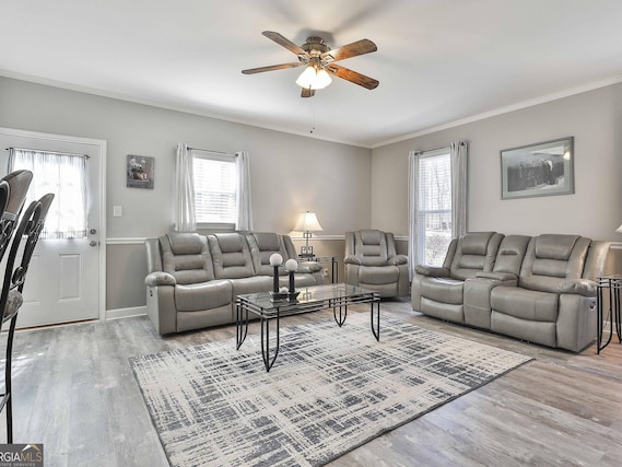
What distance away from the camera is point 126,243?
4.16m

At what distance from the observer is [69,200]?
3834mm

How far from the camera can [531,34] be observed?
8.67 ft

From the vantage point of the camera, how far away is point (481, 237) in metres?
4.22

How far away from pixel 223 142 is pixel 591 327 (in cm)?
461

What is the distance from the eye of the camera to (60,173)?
3801 mm

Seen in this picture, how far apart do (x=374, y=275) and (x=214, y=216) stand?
2344 millimetres

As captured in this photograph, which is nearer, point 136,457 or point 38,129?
point 136,457

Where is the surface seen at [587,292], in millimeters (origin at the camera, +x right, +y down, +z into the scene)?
(2376, 506, 2869)

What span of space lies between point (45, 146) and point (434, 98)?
4.31m

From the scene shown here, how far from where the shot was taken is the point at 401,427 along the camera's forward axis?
5.98 feet

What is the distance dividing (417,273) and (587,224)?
1879 mm

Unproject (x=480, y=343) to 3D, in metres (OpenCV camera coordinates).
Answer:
(1.56, 1.02, 3.11)

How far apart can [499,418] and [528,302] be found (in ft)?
5.14

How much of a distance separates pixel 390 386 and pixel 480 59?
2.90 metres

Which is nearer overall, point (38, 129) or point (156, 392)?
point (156, 392)

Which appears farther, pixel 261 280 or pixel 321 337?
pixel 261 280

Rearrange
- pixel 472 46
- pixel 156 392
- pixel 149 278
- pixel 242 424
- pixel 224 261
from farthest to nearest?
pixel 224 261 > pixel 149 278 > pixel 472 46 > pixel 156 392 > pixel 242 424

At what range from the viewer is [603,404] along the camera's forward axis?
2.01 m

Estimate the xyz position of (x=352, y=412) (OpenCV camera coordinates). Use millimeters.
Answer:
(239, 1021, 1955)

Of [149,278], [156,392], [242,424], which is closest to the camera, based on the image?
[242,424]

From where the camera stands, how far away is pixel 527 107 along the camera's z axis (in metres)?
4.09

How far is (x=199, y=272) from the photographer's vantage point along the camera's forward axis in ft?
13.2
